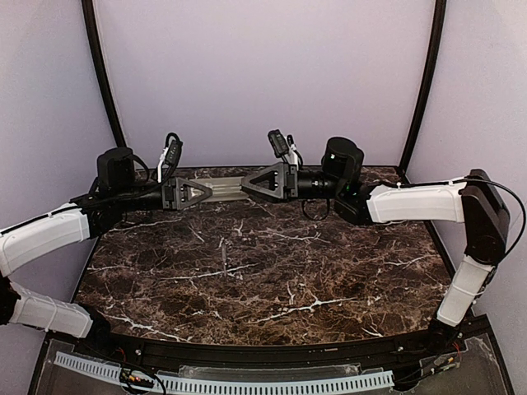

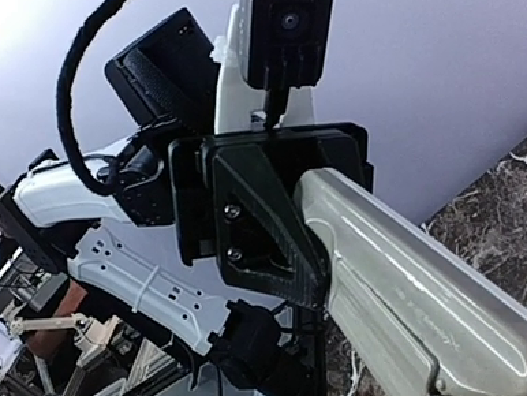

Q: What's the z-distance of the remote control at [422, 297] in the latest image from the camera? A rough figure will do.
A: Approximately 107 mm.
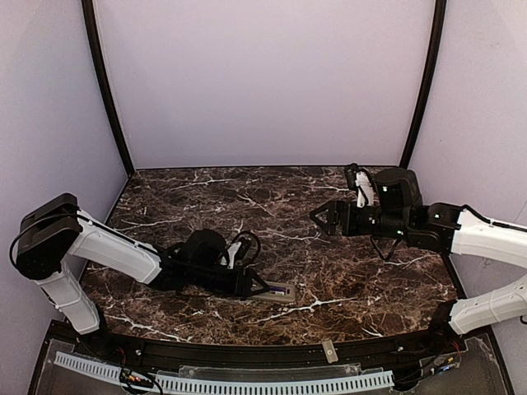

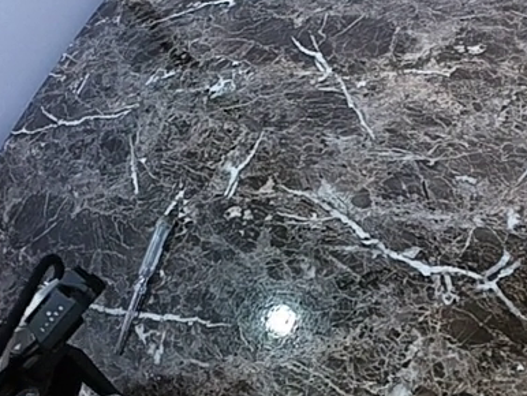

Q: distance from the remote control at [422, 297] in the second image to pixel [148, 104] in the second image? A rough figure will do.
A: They're about 228 mm apart.
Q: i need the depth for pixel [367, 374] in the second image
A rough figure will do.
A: Its depth is about 508 mm.
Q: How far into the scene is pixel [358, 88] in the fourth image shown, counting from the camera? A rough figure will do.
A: Close to 407 mm.
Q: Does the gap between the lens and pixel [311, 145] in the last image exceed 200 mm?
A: Yes.
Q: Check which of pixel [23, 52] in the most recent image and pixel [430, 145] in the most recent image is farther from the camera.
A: Pixel [23, 52] in the most recent image is more distant.
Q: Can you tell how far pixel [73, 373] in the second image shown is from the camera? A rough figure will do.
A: It's about 3507 mm away.
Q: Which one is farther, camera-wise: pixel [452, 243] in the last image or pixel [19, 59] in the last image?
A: That's pixel [19, 59] in the last image.
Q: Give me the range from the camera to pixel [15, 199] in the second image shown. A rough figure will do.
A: Looks like 458 mm.
